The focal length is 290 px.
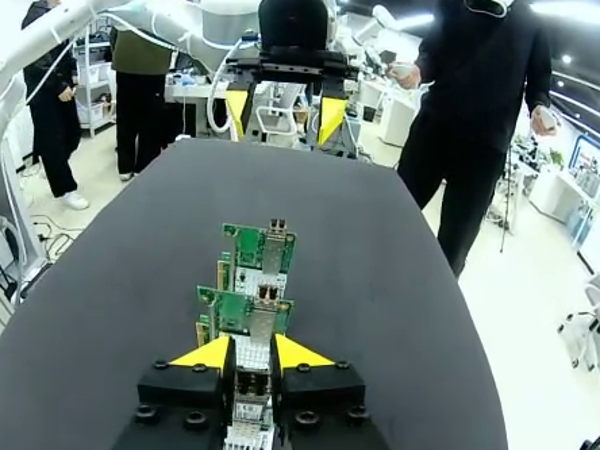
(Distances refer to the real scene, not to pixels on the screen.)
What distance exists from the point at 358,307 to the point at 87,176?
8.793 feet

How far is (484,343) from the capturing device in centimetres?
125.5

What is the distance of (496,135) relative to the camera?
788mm

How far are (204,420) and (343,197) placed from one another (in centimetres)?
59.4

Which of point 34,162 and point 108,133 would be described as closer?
point 34,162

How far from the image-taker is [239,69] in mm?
257

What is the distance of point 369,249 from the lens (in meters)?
0.488

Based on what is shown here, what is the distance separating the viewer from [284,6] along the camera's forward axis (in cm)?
21.6

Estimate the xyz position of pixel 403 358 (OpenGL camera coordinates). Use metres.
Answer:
(0.133, -0.163, -0.312)

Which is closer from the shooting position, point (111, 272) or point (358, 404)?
point (358, 404)

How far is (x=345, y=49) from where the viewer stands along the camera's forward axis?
2027 millimetres

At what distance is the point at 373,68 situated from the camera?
2373 millimetres

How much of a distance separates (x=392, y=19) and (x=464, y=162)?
153.7 centimetres

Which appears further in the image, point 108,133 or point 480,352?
point 108,133

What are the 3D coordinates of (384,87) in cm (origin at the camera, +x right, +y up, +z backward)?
(157.1, 245.2, -455.1)

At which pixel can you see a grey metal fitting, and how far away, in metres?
(250, 392), 0.109 metres

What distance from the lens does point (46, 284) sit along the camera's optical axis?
0.292 metres

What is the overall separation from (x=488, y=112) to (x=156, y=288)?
1052 millimetres
